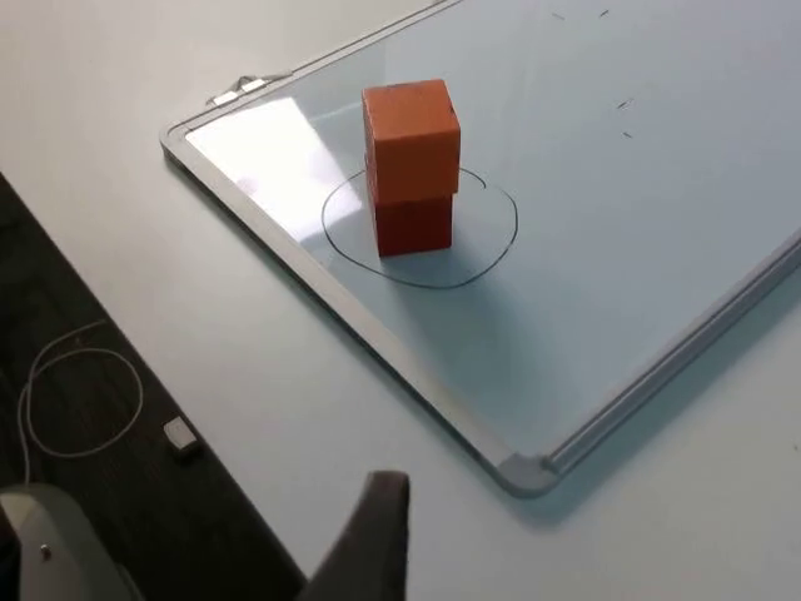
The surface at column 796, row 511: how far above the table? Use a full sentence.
Measured up from the table, the surface at column 796, row 511 is at 0.0 centimetres.
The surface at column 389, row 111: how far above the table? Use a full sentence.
Relative to the table, the height of the surface at column 389, row 111 is 11.2 centimetres.
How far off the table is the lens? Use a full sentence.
The lens's height over the table is 38.8 centimetres.
